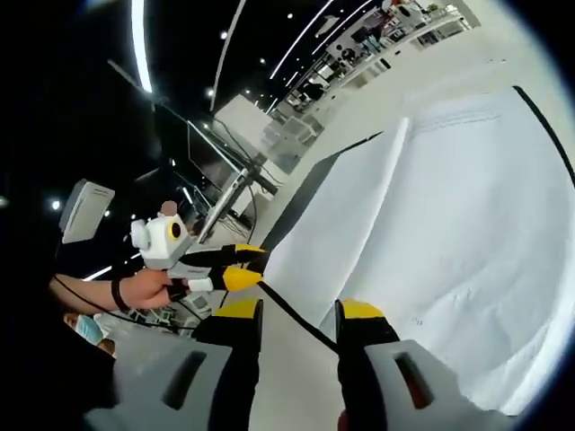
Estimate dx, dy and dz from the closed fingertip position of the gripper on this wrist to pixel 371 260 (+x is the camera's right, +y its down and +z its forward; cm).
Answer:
(5.7, -2.9, 1.6)

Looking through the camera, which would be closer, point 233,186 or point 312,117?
point 233,186

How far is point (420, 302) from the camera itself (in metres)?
0.086

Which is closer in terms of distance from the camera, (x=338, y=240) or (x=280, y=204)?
(x=338, y=240)

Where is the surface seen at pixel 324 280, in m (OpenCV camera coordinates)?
(0.029, 0.058, 0.174)

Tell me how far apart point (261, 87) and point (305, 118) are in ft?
7.899

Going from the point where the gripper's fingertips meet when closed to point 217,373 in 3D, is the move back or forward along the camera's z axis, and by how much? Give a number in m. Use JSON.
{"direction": "back", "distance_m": 0.084}

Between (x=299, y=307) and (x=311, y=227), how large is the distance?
125mm

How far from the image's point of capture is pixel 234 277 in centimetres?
22.2

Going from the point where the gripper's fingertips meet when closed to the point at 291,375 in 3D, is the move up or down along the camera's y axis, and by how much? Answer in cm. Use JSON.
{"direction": "down", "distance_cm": 7.6}

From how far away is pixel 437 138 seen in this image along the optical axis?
0.147 m

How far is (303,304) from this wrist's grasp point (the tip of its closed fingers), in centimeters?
5.4

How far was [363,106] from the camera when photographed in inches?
19.81

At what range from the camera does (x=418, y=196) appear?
13.7 centimetres

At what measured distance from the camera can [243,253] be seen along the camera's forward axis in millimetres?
292

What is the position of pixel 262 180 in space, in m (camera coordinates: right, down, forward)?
(-0.125, -0.154, 0.722)

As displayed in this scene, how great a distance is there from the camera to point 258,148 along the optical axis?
162.18 inches

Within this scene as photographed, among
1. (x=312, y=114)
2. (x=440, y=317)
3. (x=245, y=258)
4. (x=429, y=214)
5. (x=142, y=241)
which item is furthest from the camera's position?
(x=312, y=114)

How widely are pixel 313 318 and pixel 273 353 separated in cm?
6.7

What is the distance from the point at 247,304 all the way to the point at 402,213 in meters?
0.137

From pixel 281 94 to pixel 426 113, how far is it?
525.8cm

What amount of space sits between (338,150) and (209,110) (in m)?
4.700

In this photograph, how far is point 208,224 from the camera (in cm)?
50.2

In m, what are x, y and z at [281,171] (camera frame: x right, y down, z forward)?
(-0.147, -0.536, 2.086)

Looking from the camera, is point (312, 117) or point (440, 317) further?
point (312, 117)

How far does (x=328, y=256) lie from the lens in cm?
19.5

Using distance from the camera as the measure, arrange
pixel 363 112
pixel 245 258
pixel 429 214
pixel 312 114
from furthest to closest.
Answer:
pixel 312 114
pixel 363 112
pixel 245 258
pixel 429 214
